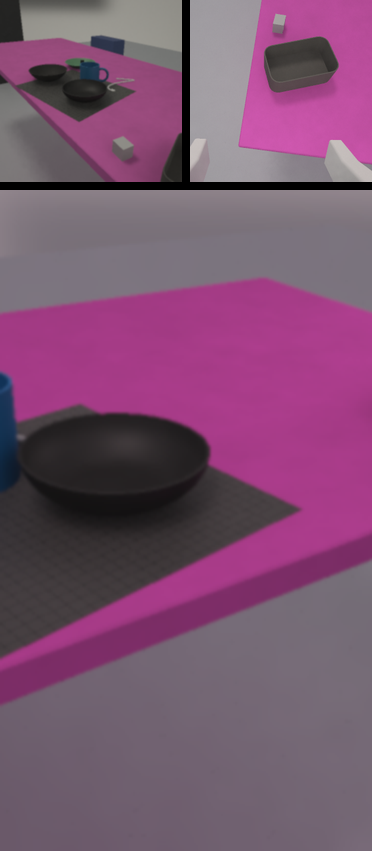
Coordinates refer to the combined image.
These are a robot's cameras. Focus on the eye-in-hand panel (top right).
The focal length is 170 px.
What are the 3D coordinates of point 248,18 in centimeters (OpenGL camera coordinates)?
(-28.9, 64.1, -152.0)

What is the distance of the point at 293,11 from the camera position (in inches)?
20.14

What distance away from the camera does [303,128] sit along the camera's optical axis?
14.90 inches

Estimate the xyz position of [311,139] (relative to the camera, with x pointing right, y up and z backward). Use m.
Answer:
(0.061, -0.101, -0.370)

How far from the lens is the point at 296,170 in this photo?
1.067 meters

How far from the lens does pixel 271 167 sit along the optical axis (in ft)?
3.471

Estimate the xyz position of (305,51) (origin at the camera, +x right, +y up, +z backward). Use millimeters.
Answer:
(59, 99, -455)

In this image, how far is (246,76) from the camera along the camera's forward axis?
1.290 m

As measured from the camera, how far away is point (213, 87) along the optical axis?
1226 mm

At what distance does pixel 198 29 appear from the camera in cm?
142.6

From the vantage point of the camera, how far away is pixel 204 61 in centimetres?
130.5

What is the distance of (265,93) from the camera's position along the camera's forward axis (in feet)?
1.315
